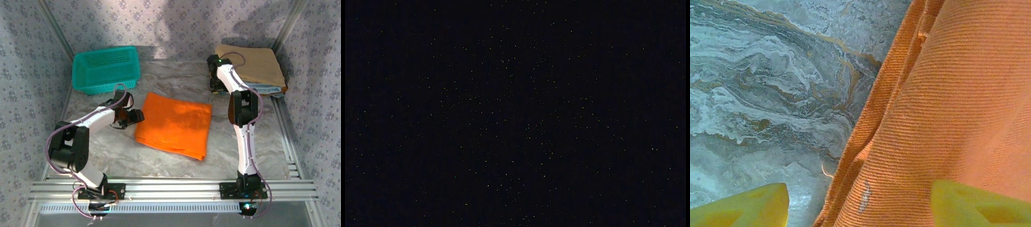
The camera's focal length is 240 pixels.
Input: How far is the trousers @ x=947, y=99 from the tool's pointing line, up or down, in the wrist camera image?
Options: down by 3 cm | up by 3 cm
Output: up by 3 cm
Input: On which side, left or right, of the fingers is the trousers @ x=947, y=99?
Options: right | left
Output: right
